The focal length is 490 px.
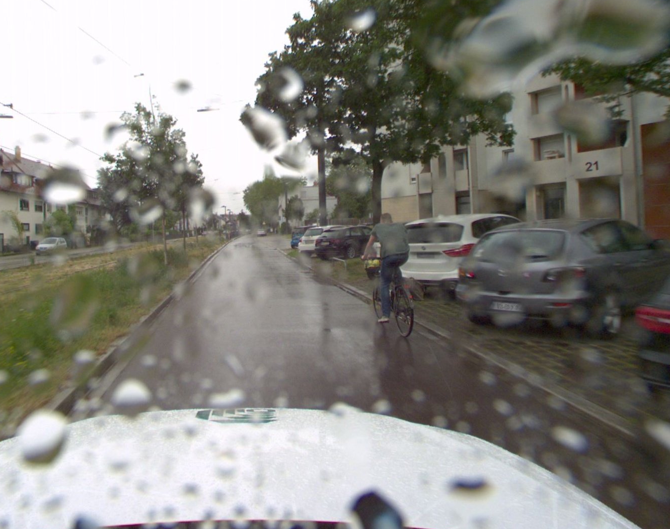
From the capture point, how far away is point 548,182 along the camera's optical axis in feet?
101

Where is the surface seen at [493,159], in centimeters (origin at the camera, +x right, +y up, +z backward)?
(944, 664, -3335)

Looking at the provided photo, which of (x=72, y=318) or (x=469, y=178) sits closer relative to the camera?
(x=72, y=318)

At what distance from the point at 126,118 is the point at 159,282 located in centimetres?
799

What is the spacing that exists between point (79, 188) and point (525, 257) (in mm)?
75856

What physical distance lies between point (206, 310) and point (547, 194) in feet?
93.0

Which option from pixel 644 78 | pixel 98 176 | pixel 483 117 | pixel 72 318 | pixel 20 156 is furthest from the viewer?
pixel 98 176

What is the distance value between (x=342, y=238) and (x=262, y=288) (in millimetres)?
9359

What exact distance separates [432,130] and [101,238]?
2199 inches

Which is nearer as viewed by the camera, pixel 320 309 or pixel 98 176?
pixel 320 309

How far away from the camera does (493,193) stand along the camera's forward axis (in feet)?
111

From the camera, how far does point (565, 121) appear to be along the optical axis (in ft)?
96.2

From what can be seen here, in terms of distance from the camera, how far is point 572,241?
666cm

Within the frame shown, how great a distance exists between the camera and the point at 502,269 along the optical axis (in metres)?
6.83

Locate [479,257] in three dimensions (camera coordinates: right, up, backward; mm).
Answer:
(1775, 111, -6959)

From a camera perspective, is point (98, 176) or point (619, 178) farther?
point (98, 176)

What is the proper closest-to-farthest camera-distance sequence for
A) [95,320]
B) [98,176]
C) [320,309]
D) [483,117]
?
[95,320], [320,309], [483,117], [98,176]

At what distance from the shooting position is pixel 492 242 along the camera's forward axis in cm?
787

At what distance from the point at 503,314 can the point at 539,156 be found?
26701 millimetres

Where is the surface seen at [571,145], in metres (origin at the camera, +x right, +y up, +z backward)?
(11.98, 6.34, -28.84)

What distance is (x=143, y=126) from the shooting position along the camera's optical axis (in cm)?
1533

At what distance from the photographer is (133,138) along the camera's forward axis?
15.8 meters

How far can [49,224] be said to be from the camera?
159 ft
